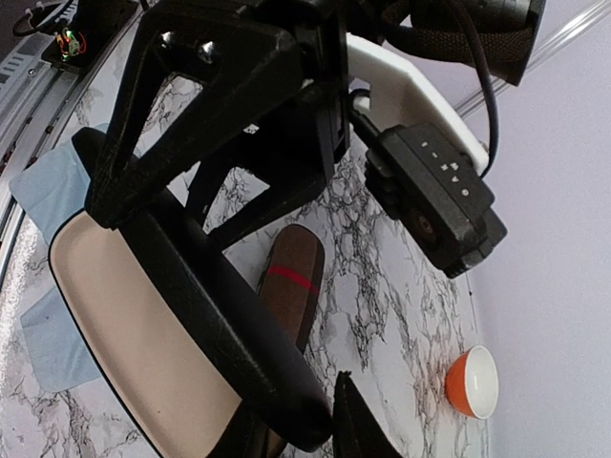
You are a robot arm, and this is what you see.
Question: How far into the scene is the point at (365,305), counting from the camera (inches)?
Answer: 16.2 in

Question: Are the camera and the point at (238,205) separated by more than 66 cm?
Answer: No

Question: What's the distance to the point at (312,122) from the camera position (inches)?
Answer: 4.7 in

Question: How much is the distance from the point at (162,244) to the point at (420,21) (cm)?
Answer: 14.5 cm

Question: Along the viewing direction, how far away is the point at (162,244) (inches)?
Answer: 3.6 in

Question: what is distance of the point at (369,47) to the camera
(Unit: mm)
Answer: 103 mm

